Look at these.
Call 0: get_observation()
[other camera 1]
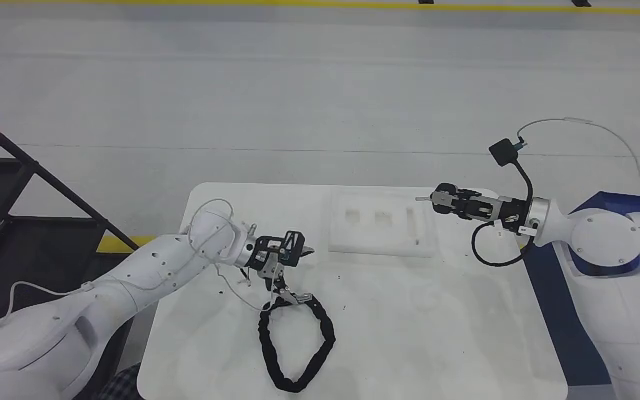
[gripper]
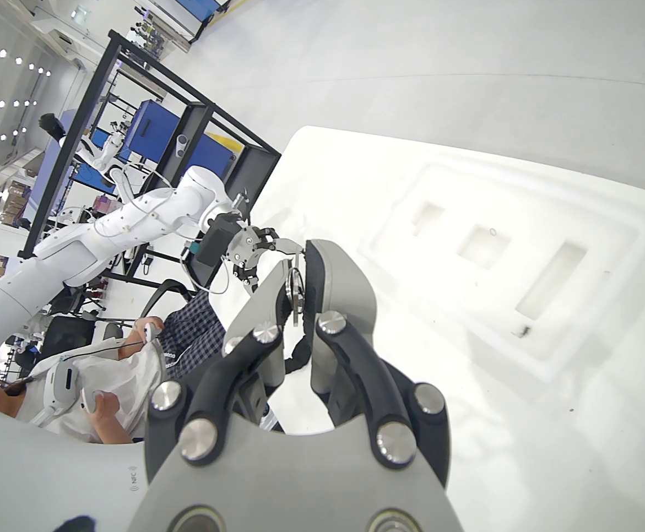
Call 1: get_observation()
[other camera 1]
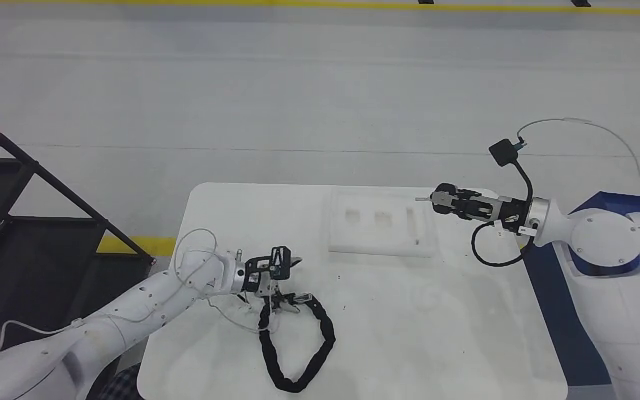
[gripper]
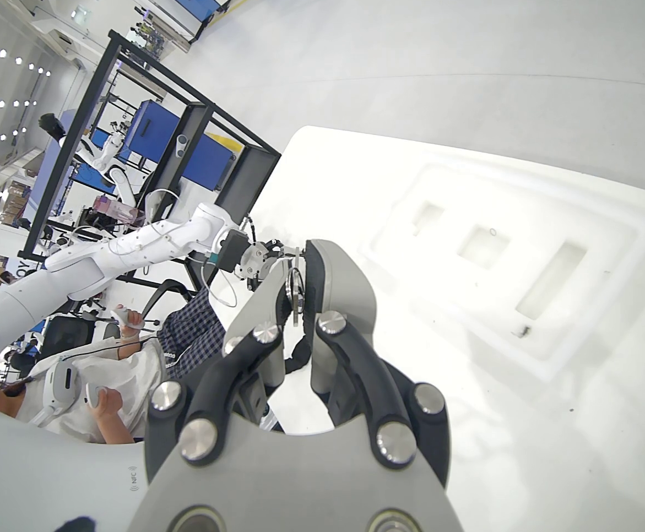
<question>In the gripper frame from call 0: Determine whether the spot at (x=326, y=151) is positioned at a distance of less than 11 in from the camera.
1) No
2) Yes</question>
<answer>1</answer>
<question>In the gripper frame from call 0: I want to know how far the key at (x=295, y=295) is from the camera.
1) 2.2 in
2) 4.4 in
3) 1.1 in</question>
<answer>2</answer>
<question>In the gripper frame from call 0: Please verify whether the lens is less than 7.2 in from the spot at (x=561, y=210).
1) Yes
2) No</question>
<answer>2</answer>
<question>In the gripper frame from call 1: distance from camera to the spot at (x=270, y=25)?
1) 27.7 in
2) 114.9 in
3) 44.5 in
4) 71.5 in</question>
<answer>2</answer>
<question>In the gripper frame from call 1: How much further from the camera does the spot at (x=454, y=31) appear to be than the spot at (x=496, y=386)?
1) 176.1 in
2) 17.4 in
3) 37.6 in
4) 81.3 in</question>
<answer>3</answer>
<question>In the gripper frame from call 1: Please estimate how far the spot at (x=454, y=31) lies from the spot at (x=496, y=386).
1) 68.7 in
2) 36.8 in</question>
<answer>1</answer>
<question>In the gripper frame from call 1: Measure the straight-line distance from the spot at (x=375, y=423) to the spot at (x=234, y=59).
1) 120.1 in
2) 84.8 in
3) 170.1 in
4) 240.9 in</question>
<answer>3</answer>
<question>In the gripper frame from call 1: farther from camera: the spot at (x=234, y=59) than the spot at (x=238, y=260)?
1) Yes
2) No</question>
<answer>1</answer>
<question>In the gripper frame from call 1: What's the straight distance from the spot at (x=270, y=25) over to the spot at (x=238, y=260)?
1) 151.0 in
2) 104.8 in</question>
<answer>1</answer>
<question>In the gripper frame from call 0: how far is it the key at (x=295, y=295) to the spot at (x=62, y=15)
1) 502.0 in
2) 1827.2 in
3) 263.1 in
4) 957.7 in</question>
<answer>3</answer>
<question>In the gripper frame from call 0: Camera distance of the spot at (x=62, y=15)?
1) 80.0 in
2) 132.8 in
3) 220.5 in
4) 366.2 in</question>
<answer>2</answer>
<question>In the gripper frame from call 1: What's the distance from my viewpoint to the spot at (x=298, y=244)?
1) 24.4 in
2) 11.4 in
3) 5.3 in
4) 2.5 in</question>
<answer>1</answer>
